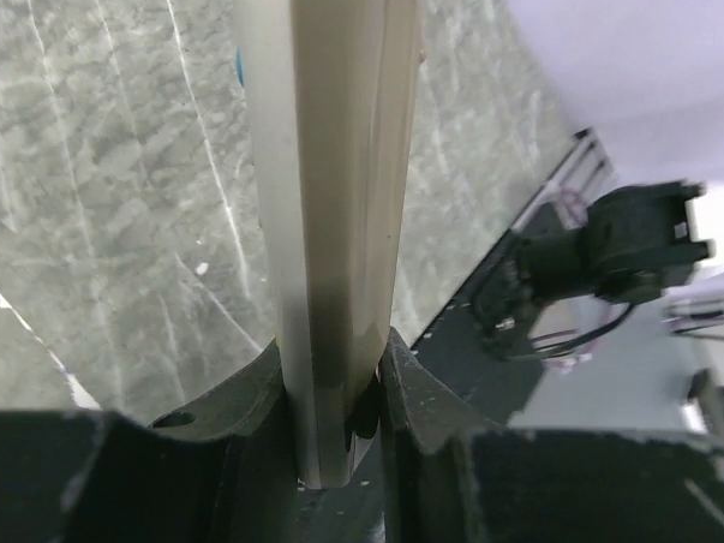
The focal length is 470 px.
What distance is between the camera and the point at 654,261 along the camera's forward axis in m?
0.339

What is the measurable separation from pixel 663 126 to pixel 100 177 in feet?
2.073

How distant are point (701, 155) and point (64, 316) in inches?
26.92

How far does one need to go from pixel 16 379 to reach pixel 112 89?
158mm

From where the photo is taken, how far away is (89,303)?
230 millimetres

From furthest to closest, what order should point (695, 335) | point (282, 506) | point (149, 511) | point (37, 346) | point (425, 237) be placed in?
point (695, 335) → point (425, 237) → point (37, 346) → point (282, 506) → point (149, 511)

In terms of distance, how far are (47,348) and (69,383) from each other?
0.062 feet

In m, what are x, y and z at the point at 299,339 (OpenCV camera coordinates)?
(-0.011, 0.012, 0.082)

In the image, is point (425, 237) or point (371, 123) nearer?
point (371, 123)

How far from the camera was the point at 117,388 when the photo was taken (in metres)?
0.229

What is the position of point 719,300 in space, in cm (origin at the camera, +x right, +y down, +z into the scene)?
(48.8, 4.0, 62.9)

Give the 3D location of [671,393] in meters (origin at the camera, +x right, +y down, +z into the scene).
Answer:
(0.428, 0.168, 0.635)

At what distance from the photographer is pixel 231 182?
0.956 feet

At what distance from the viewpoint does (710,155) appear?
1.867ft

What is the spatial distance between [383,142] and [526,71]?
582mm

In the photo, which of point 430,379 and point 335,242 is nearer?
point 335,242

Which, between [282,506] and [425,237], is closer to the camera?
[282,506]

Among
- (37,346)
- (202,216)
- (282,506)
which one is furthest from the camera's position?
(202,216)

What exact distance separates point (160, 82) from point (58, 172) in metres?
0.082

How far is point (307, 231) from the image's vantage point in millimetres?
67

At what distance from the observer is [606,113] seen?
0.614m

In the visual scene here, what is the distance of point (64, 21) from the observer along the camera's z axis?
0.823 ft

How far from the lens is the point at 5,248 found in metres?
0.214
